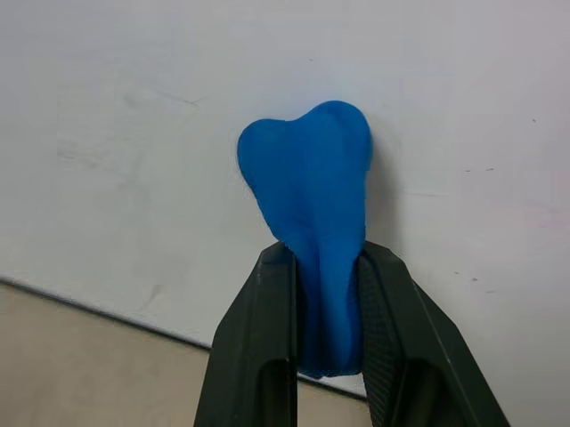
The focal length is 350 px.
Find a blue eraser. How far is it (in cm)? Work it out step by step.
Location: (304, 166)
Endpoints: (297, 119), (361, 357)
Span in pixels = √((361 − 297)² + (357 − 119)²) = 246 px
Actual span ≈ 6.1 cm
Distance from the camera = focal length × actual span / span in pixels = 350 × 6.1 / 246 = 8.7 cm
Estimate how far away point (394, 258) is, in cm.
7.9
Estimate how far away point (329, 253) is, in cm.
8.4
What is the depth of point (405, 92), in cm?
9.6
